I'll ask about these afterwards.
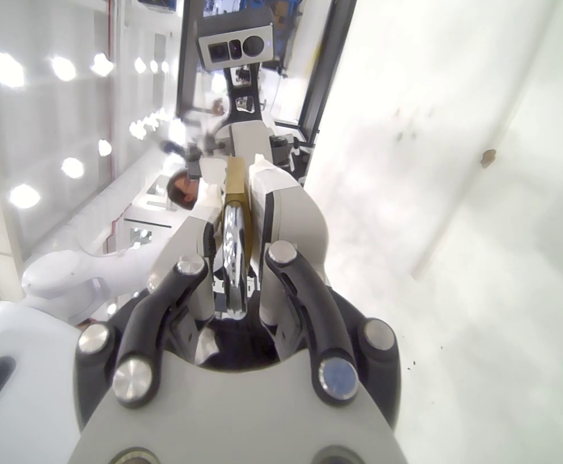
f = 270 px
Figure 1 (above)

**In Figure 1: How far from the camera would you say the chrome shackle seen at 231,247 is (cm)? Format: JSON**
{"value_cm": 11.2}

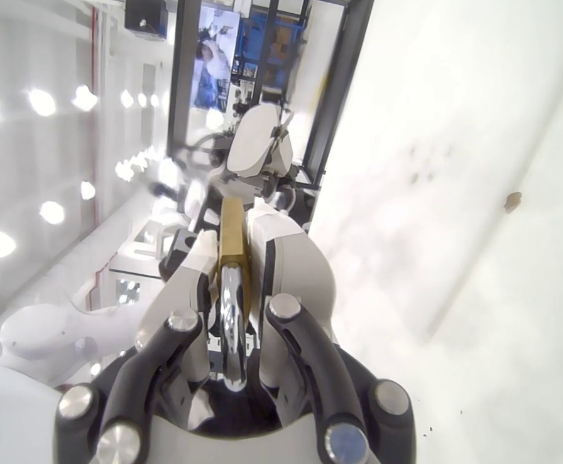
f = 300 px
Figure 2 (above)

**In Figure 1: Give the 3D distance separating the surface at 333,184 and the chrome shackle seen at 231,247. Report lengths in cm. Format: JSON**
{"value_cm": 40.4}

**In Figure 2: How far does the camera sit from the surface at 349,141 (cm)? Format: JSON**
{"value_cm": 53.5}

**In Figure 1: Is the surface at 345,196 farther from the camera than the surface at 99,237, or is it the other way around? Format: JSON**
{"value": "surface at 99,237"}

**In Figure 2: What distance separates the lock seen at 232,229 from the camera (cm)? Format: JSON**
{"value_cm": 10.7}

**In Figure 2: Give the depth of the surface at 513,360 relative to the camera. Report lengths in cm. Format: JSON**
{"value_cm": 18.9}

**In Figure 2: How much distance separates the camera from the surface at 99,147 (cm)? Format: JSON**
{"value_cm": 483.2}

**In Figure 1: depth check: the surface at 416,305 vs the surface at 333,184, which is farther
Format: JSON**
{"value": "surface at 333,184"}

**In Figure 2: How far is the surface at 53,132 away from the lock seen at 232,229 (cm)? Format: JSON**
{"value_cm": 508.2}

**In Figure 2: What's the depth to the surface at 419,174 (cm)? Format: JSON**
{"value_cm": 31.7}

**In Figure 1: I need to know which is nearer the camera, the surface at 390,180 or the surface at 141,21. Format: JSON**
{"value": "surface at 390,180"}

